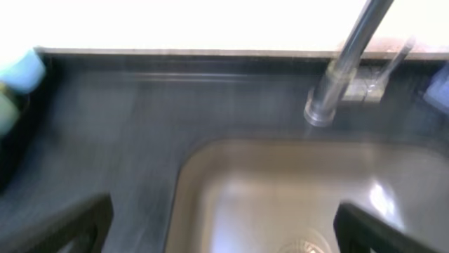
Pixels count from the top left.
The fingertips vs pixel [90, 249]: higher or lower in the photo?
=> Higher.
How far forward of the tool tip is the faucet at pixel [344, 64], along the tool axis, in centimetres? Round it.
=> 23
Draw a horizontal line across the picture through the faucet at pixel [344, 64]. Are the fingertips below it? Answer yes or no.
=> Yes.
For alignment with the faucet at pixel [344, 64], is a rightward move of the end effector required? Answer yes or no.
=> Yes.
